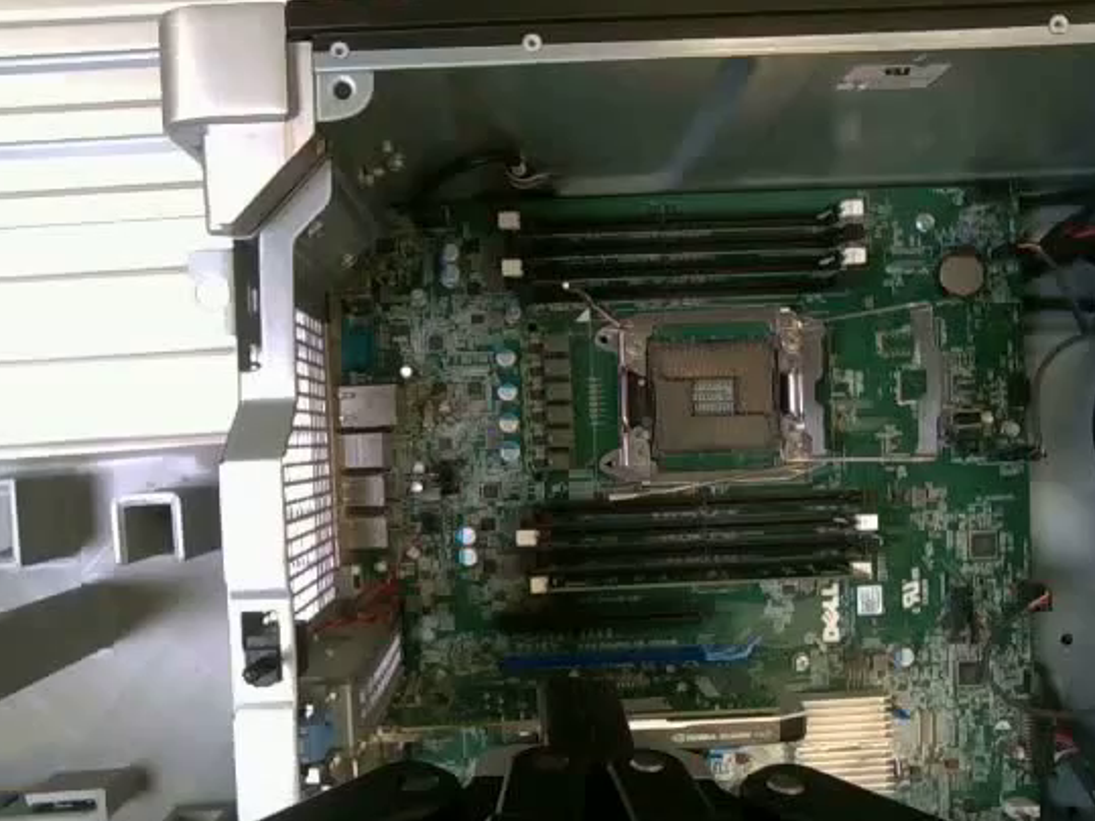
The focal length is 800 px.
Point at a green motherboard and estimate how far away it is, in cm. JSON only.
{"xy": [856, 643], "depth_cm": 36.1}
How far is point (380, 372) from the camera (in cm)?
35.6
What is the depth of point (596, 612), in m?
0.358
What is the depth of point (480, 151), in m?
0.299
